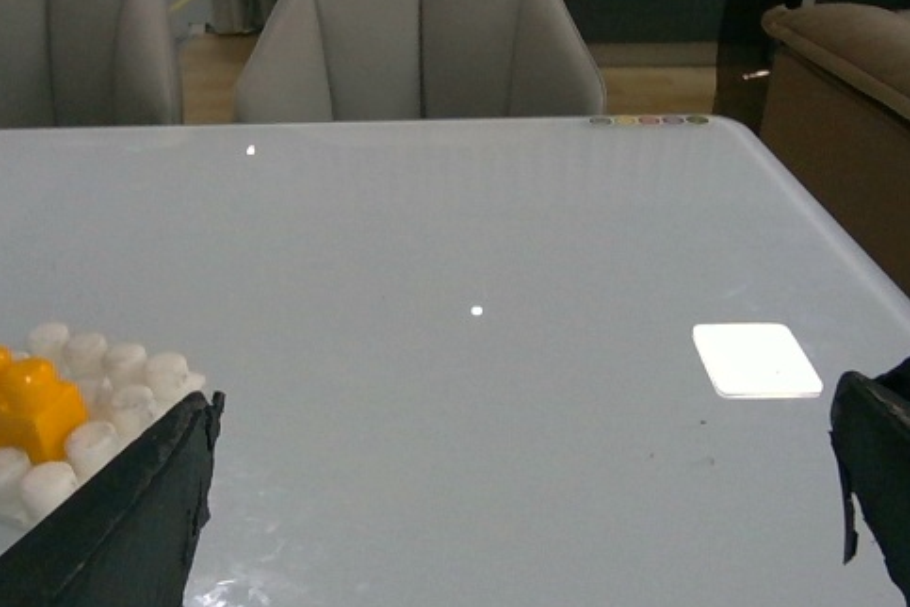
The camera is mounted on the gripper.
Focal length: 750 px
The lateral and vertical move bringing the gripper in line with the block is 23.0 cm to the left and 20.7 cm down.
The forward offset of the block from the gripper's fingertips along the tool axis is 22.0 cm.
